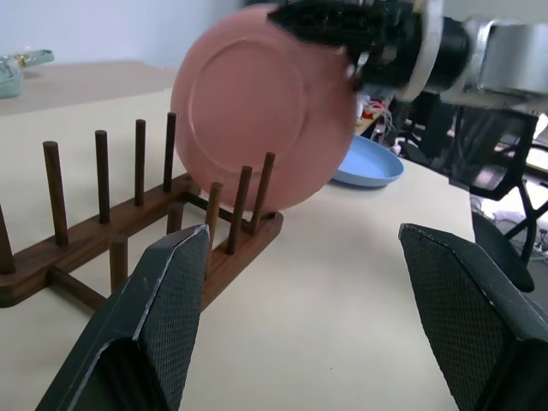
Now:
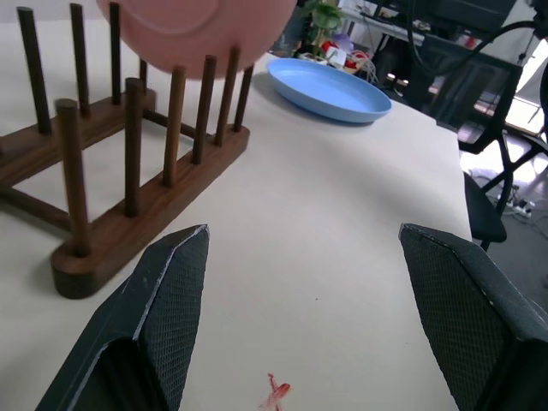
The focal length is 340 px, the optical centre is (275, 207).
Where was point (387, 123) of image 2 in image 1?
[401, 183]
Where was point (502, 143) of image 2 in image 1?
[522, 190]
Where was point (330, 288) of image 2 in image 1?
[342, 357]
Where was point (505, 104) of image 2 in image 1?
[524, 150]
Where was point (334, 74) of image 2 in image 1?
hidden
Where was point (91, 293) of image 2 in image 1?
hidden
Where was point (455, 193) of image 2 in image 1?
hidden
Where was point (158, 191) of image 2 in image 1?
hidden
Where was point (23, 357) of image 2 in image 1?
out of view
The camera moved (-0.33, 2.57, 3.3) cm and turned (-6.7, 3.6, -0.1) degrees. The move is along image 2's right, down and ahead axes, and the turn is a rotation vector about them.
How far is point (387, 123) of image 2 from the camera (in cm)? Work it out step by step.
In image 1: (401, 183)
Lens distortion: small
Corrected for the turn = (401, 183) rotated by (6.7, -3.6, 0.1) degrees = (379, 144)
Parallax in y = 144 - 123 = 21 px
Pixels from centre = 144 - 207 = -63 px
Depth = (focal length * move down - pixels from centre * move ahead) / parallax = (340 * 2.57 - (-63) * 3.3) / 21 = (873.8 - (-207.9)) / 21 = 1081.7 / 21 = 51.5 cm
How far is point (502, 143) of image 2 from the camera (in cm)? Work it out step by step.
In image 1: (522, 190)
Lens distortion: small
Corrected for the turn = (522, 190) rotated by (6.7, -3.6, 0.1) degrees = (494, 152)
Parallax in y = 152 - 143 = 9 px, too small to triangulate
Estimated depth ≈ 116.1 cm
